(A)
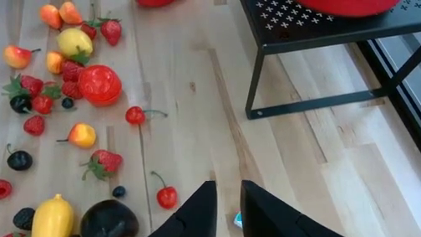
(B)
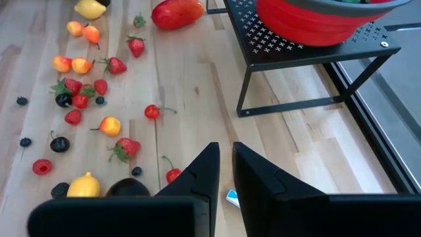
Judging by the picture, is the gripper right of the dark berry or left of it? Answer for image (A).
right
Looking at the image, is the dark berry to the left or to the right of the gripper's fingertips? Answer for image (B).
left
